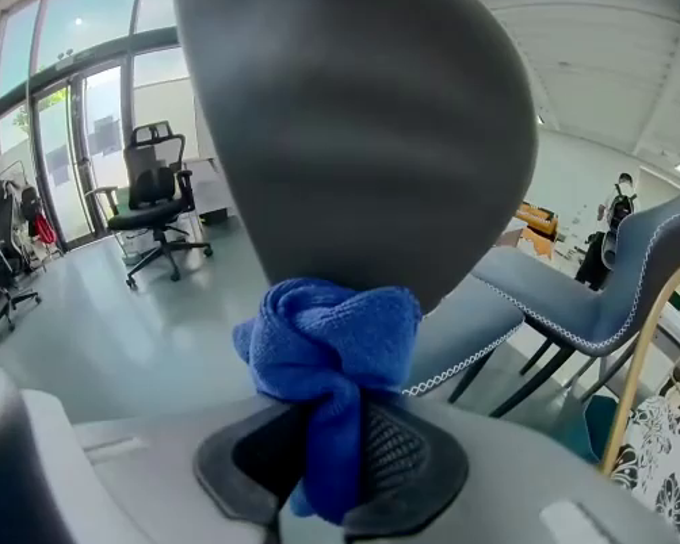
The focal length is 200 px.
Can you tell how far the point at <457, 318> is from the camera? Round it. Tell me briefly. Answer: From the viewpoint of this photo, the point at <457, 318> is 30 centimeters away.
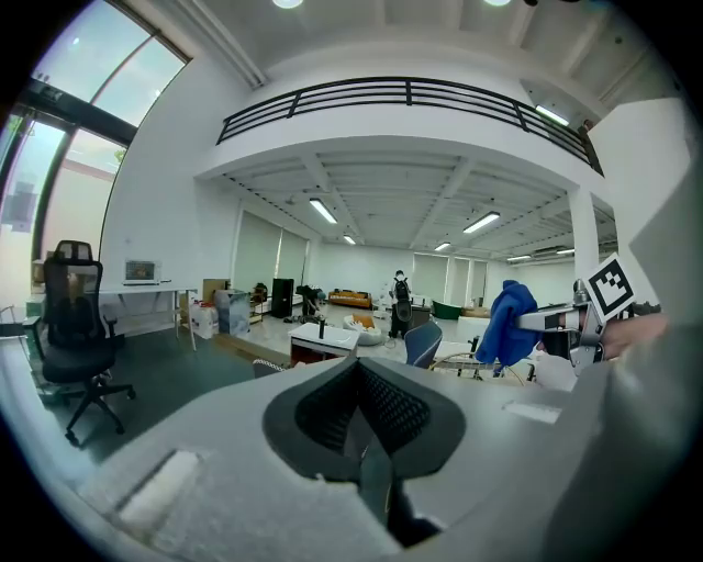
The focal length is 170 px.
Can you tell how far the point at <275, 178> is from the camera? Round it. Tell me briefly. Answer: From the viewpoint of this photo, the point at <275, 178> is 253 centimeters away.
